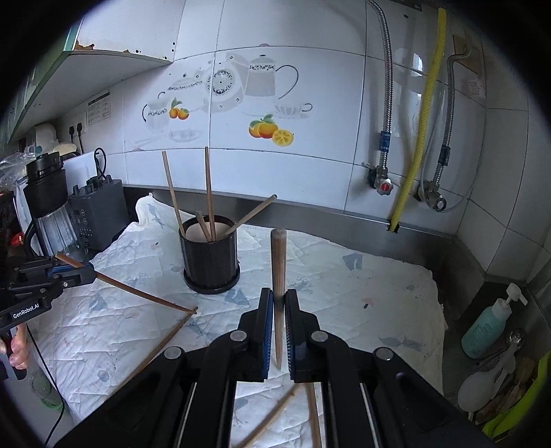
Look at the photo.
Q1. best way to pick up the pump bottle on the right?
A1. Grip it around the body, keep it upright, avoid the pump.

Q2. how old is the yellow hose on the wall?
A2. Can't tell from a photo.

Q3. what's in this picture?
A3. A tiled kitchen counter covered with a patterned white cloth, with thin wooden sticks lying on it and standing in a black container, a gripper holding one stick upright, a blender on the left and hoses on the wall.

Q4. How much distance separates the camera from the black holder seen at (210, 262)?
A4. 338mm

